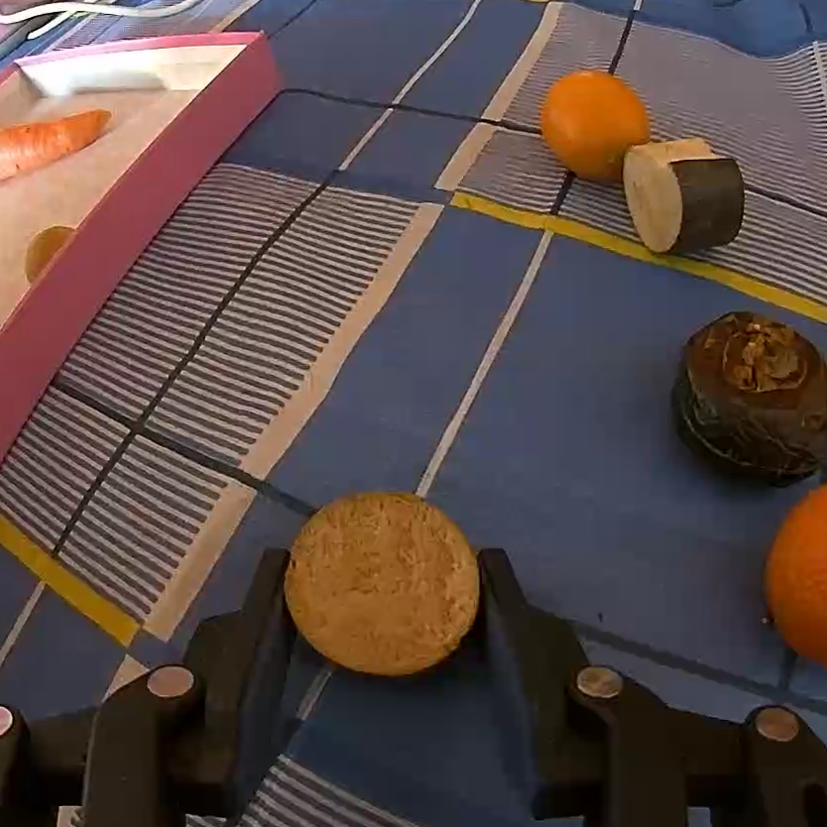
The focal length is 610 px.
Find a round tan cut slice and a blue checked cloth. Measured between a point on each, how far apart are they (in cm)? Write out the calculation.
Round tan cut slice: at (383, 581), depth ≈ 10.4 cm
Blue checked cloth: at (396, 266), depth ≈ 17.3 cm
Gap across the image ≈ 7.1 cm
Depth gap = 17.3 - 10.4 = 6.9 cm
Straight-line distance = sqrt(gap across the image^2 + depth gap^2) = sqrt(7.1^2 + 6.9^2) = 9.9 cm
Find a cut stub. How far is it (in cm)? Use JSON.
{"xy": [682, 192], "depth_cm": 13.8}
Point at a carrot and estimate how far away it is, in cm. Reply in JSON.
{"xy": [12, 153], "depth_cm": 22.6}
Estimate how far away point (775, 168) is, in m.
0.173
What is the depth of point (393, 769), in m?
0.104
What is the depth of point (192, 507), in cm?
14.1
